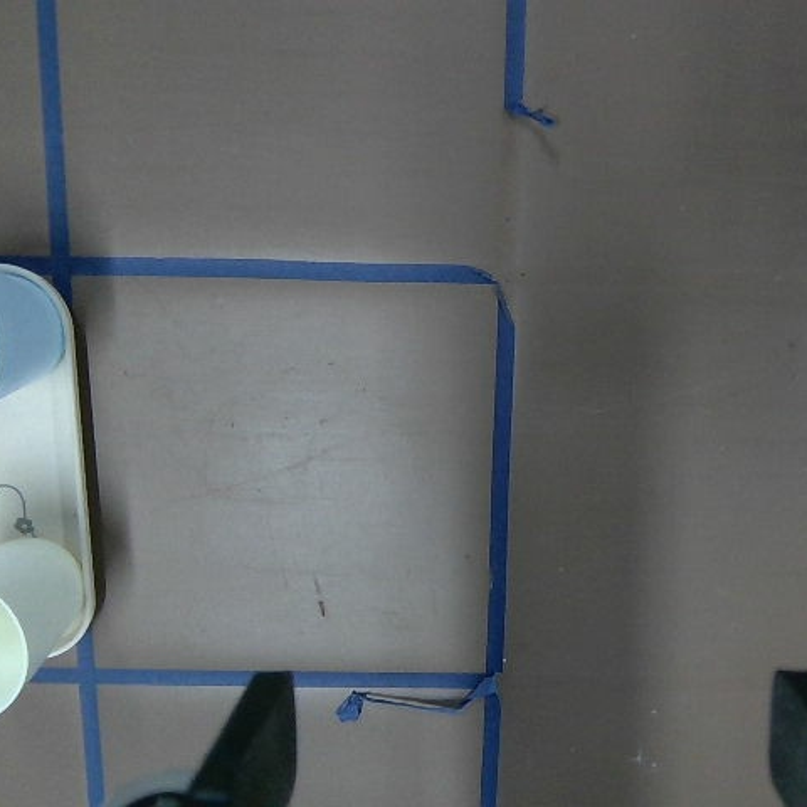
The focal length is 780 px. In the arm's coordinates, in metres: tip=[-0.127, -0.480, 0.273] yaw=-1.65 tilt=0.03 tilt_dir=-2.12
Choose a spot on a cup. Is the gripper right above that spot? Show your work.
Cup: at (10, 597)
Where the gripper would land: (491, 445)
Gap right in the picture: about -0.231 m
Gap up in the picture: about -0.053 m
Picture right, in the arm's axes = (cos(yaw), sin(yaw)) = (cos(-1.65), sin(-1.65)) = (-0.079, -0.997)
Picture up, in the arm's axes = (-sin(yaw), cos(yaw)) = (0.997, -0.079)
Move = gap right * picture right + gap up * picture up = -0.231 * (-0.079, -0.997) + (-0.053) * (0.997, -0.079) = (-0.035, 0.234) m
New position = tip + move = (-0.127, -0.480) + (-0.035, 0.234) = (-0.162, -0.246) m
Distance to move = sqrt((-0.035)^2 + 0.234^2) = 0.237 m
Lined up (within 0.02 m)? 0.237 >= 0.02, so no
